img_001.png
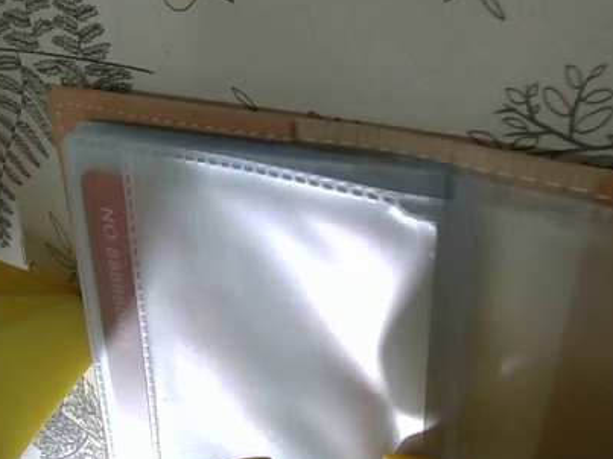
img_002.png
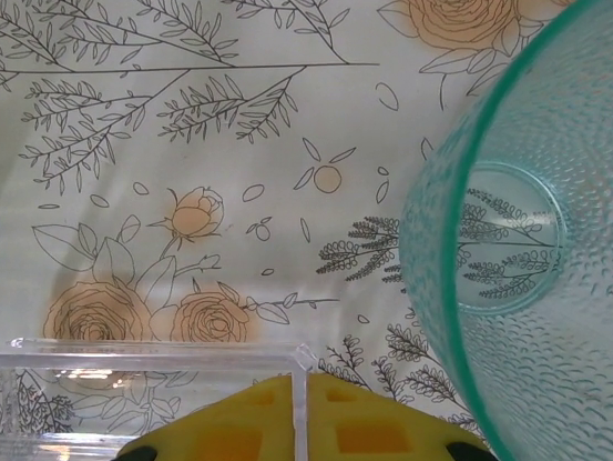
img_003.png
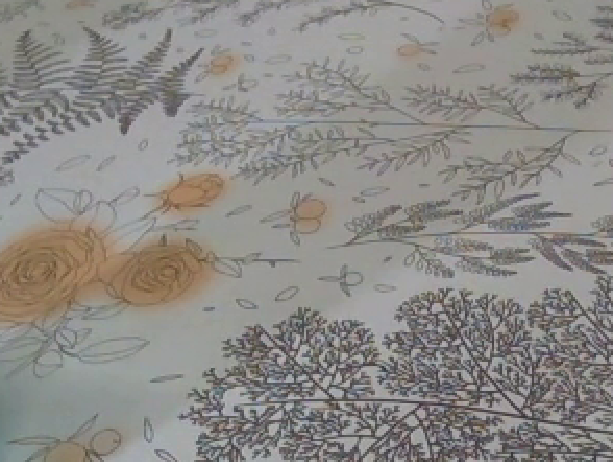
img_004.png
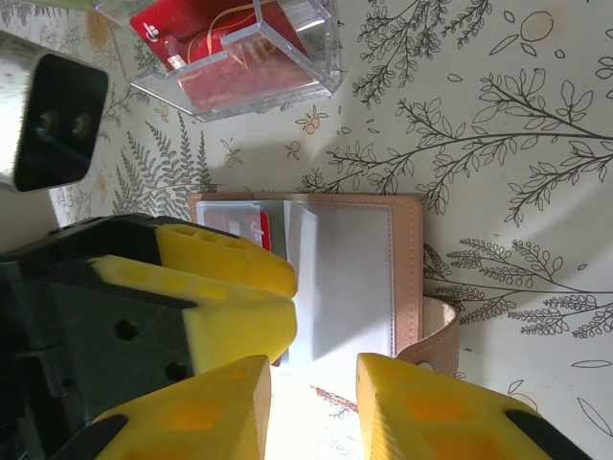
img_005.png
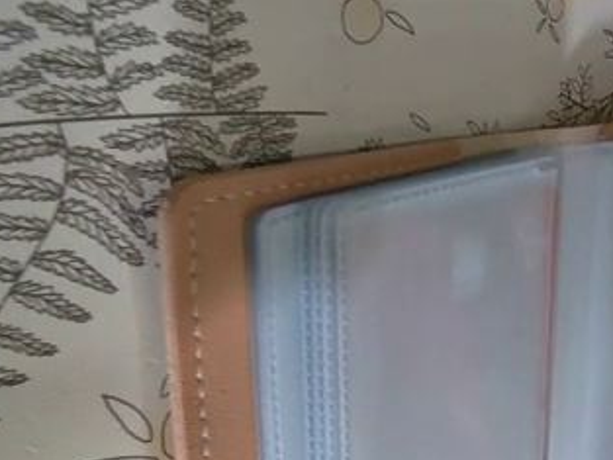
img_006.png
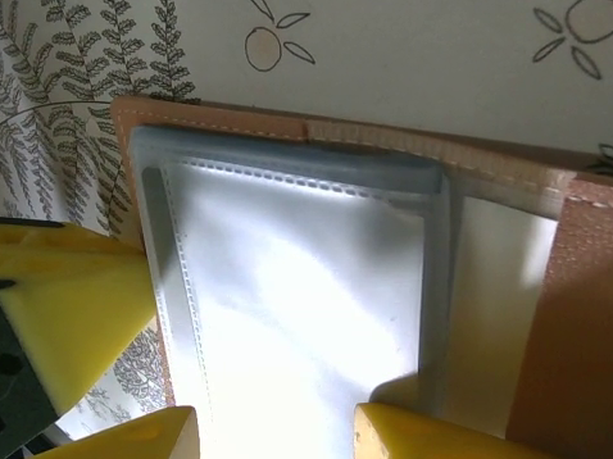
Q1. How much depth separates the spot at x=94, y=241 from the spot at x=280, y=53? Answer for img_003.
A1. 6.7 cm.

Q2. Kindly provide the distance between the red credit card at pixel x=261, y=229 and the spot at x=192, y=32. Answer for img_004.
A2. 9.8 cm.

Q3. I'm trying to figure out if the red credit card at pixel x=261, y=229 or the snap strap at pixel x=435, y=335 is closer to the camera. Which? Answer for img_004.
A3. The snap strap.

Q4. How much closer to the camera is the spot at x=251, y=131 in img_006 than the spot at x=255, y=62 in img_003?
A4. 25.4 cm.

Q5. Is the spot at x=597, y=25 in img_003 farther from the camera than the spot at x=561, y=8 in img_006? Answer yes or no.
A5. Yes.

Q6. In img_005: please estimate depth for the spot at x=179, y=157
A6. 10.3 cm.

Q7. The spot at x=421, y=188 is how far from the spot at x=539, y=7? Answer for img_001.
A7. 2.6 cm.

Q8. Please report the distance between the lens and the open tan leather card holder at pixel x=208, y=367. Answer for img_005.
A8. 10.3 cm.

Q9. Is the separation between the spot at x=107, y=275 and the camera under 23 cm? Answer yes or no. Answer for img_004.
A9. Yes.

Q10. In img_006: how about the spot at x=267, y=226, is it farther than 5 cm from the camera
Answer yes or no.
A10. Yes.

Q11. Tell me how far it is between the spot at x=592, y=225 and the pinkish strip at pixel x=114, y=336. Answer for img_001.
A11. 9.4 cm.

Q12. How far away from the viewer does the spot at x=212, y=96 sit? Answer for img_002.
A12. 14.8 cm.

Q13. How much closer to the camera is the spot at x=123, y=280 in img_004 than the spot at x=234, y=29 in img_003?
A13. 26.9 cm.

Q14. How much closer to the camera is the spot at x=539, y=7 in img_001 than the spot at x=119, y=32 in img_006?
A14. 4.5 cm.

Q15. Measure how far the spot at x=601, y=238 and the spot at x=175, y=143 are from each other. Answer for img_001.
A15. 6.6 cm.

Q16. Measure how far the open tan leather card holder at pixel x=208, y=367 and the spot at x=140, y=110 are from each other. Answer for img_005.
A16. 3.5 cm.

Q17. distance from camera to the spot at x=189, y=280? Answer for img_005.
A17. 9.9 cm.

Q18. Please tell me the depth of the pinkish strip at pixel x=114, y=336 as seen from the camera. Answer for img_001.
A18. 12.4 cm.

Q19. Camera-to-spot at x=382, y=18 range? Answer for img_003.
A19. 35.7 cm.

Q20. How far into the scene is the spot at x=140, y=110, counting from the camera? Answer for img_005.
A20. 9.8 cm.

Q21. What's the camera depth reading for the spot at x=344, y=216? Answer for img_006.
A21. 8.0 cm.

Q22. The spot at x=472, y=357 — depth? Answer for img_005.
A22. 13.3 cm.

